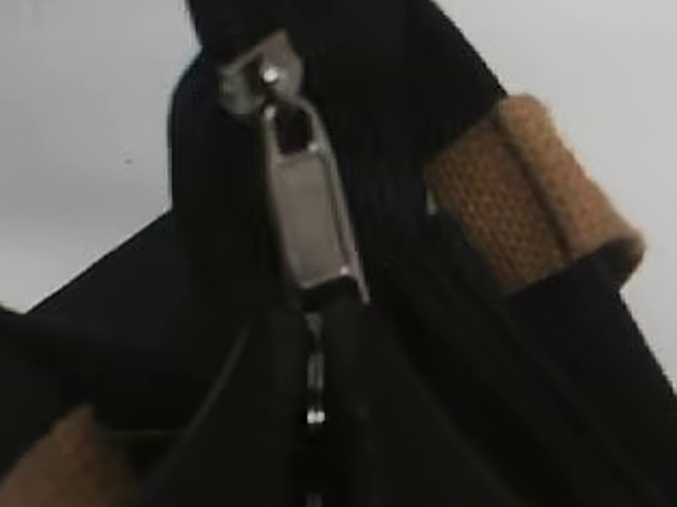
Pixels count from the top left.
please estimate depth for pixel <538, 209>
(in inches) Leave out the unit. 6.5
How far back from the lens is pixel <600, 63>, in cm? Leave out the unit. 42.0
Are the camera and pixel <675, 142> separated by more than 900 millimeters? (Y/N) N
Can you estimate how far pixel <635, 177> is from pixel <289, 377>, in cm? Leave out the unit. 32.7
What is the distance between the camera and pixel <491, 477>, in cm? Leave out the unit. 8.6
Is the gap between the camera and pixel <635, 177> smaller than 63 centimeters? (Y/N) Y
